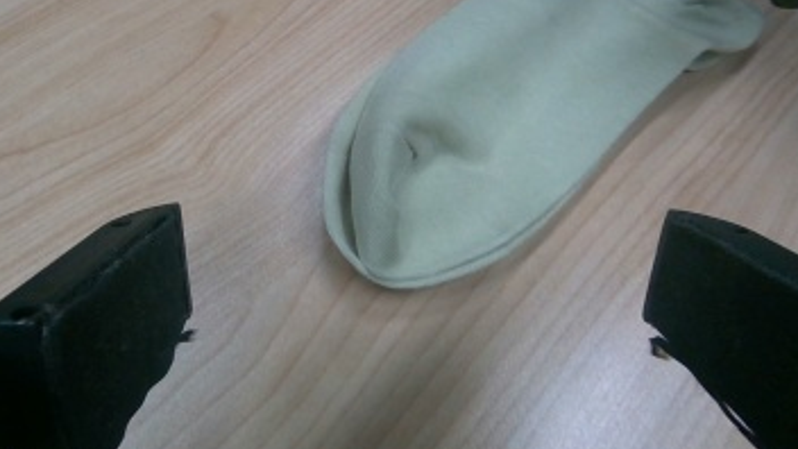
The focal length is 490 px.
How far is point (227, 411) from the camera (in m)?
0.129
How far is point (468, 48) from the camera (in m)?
0.168
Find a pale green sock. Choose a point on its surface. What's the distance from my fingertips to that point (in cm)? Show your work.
Where the fingertips would meet: at (414, 243), depth ≈ 11.4 cm
Pale green sock: at (479, 128), depth ≈ 16.4 cm
Ahead = object depth - fingertip depth = 16.4 - 11.4 = 5.0 cm
Right of the fingertips ≈ 2.6 cm
Down from the fingertips ≈ -3.5 cm
Total distance = √(ahead² + right² + down²) = √(5.0² + 2.6² + (-3.5)²) = 6.6 cm
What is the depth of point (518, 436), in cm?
13.1
